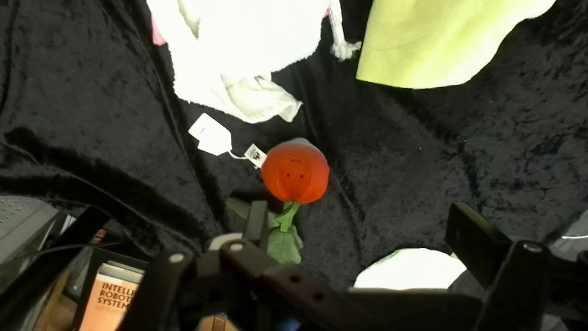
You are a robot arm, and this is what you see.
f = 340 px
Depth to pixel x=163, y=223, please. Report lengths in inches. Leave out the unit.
17.4

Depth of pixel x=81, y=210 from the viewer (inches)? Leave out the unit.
16.3

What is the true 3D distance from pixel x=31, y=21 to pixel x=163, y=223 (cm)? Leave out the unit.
26.7

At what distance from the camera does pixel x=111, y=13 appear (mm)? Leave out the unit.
359

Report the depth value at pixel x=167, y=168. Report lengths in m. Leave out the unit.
0.433

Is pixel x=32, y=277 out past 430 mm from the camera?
No.

